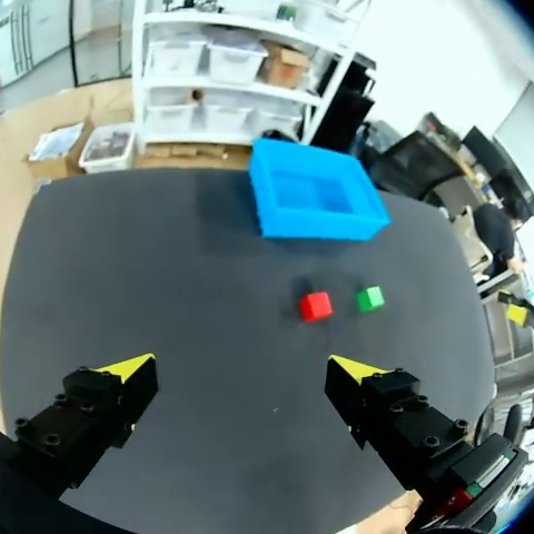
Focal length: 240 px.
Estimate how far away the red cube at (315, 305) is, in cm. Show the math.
True size ≈ 3.5 cm
Edge pixels: (313, 293), (319, 319)
Apparent size = sqrt((319 - 313)^2 + (319 - 293)^2) = 27 px
Depth = focal length * true size / apparent size = 240 * 3.5 / 27 = 31.1 cm
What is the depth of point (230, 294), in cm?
30.4
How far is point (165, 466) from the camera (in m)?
0.195
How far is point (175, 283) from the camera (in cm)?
29.2
